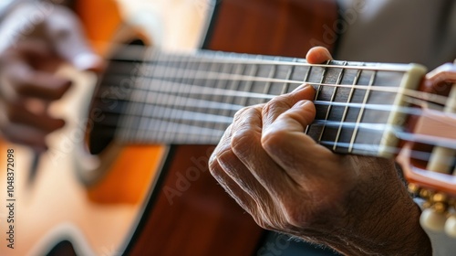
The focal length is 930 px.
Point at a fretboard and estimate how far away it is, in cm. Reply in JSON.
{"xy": [250, 82], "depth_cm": 79.2}
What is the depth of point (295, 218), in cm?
66.8
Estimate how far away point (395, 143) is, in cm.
62.4
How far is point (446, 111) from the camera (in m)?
0.608
